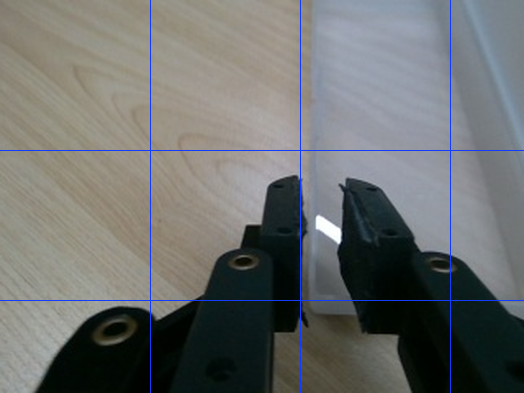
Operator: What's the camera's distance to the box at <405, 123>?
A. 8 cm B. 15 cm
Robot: B. 15 cm
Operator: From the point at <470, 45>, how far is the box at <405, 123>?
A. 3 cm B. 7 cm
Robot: B. 7 cm
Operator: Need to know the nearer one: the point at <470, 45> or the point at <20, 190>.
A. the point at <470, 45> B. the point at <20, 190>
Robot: B. the point at <20, 190>
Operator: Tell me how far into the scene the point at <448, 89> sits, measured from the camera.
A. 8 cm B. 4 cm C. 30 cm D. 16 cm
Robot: D. 16 cm
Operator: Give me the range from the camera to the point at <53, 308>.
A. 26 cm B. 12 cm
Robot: B. 12 cm
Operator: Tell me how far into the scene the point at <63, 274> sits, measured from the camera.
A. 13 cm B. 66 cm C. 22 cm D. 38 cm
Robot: A. 13 cm
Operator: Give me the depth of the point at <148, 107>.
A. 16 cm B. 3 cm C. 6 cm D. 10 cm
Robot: A. 16 cm
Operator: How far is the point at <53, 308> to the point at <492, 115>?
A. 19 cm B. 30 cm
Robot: A. 19 cm
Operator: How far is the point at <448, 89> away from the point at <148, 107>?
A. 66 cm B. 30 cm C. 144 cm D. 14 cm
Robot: D. 14 cm
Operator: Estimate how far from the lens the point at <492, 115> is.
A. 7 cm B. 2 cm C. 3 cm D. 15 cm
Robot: D. 15 cm
